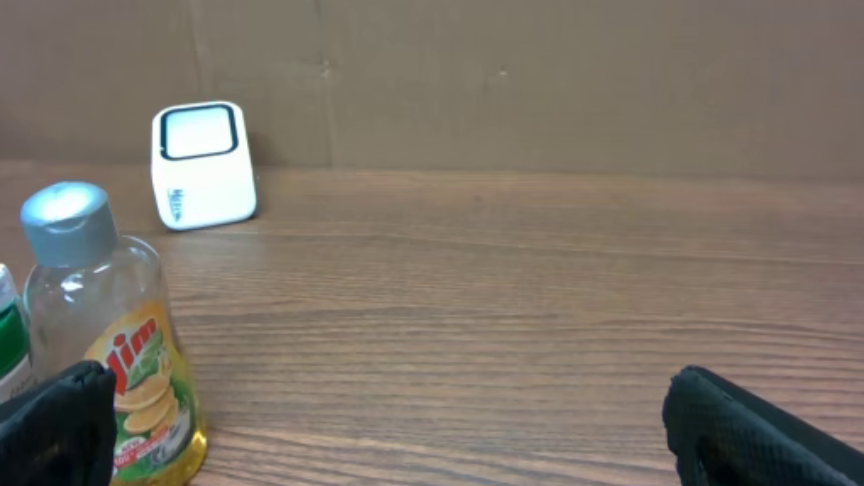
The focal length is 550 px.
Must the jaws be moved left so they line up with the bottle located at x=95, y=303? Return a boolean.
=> True
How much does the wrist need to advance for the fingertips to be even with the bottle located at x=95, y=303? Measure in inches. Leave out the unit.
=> 4.5
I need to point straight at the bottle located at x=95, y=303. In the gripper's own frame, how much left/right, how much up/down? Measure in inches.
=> left: 5.1, then down: 2.6
